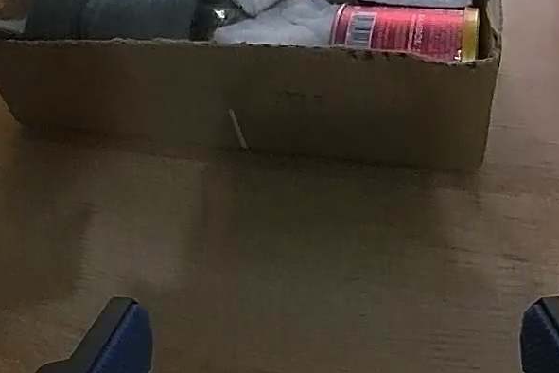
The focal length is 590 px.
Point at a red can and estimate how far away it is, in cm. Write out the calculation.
Location: (446, 36)
Edge pixels: (332, 32), (478, 34)
Span in pixels = sqrt((478 - 332)^2 + (34 - 32)^2) = 146 px
Physical span ≈ 5.9 cm
Depth = focal length * physical span / span in pixels = 590 * 5.9 / 146 = 23.8 cm
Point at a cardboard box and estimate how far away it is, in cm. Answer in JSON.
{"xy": [157, 92], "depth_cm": 24.7}
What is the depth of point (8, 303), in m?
0.219
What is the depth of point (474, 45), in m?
0.223
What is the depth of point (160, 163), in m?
0.270
